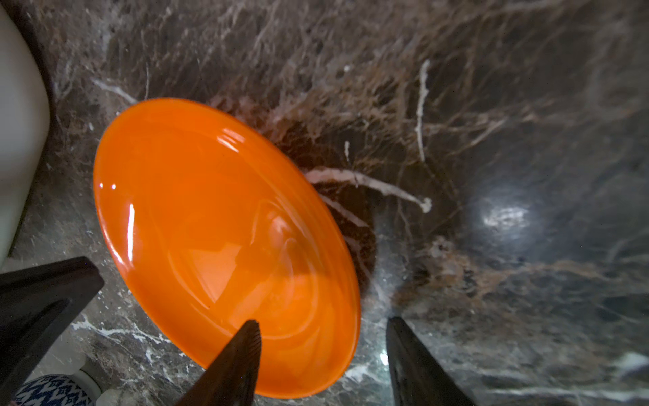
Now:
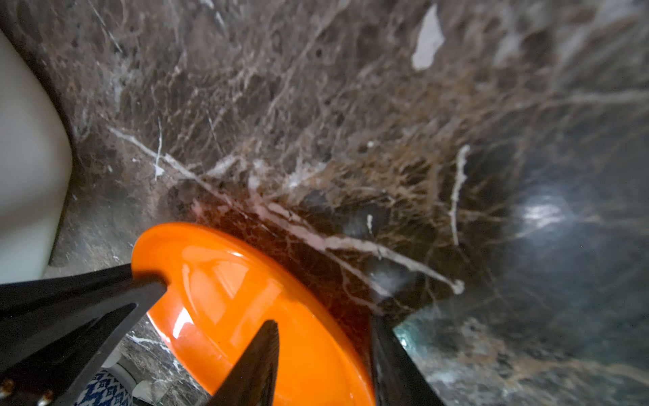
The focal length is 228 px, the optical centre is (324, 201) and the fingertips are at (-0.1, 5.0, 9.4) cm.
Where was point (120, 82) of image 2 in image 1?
[109, 29]
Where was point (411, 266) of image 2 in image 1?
[384, 190]
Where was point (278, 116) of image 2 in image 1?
[264, 49]
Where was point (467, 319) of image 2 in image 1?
[435, 238]
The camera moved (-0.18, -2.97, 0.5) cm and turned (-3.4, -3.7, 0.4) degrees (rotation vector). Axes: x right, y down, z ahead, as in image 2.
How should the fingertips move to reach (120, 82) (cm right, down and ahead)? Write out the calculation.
In image 1: (109, 29)
Lens distortion: small
With the camera's turn undone = (109, 29) rotated by (3.4, 3.7, -0.4) degrees = (125, 19)
Disparity in y = 19 − 82 = -63 px
Pixels from centre = 19 − 201 = -182 px
Depth = (focal length × move down − pixels from centre × move ahead) ÷ disparity = (228 × (-2.97) − (-182) × 0.5) ÷ (-63) = (-677.16 − (-91)) ÷ (-63) = -586.16 ÷ (-63) = 9.3 cm
Right of the camera ≈ -8.4 cm
Down from the camera ≈ -4.6 cm
From the fingertips = (right, down, depth) − fingertips = (-8.4, -4.6, 9.3) − (-0.1, 5.0, 9.4) = (-8.3, -9.6, -0.1) cm
Between the fingers? no
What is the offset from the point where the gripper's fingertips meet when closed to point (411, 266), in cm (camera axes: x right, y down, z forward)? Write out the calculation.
In image 1: (384, 190)
Lens distortion: small
With the camera's turn undone = (384, 190) rotated by (3.4, 3.7, -0.4) degrees = (400, 176)
Disparity in y = 176 − 266 = -90 px
Pixels from centre = 176 − 201 = -25 px
Depth = (focal length × move down − pixels from centre × move ahead) ÷ disparity = (228 × (-2.97) − (-25) × 0.5) ÷ (-90) = (-677.16 − (-12.5)) ÷ (-90) = -664.66 ÷ (-90) = 7.4 cm
Right of the camera = (x − centre x) × depth ÷ focal length = (411 − 324) × 7.4 ÷ 228 = 2.8 cm
Down from the camera = (y − centre y) × depth ÷ focal length = (266 − 201) × 7.4 ÷ 228 = 2.1 cm
From the fingertips = (right, down, depth) − fingertips = (2.8, 2.1, 7.4) − (-0.1, 5.0, 9.4) = (2.9, -2.9, -2.0) cm
Between the fingers? no
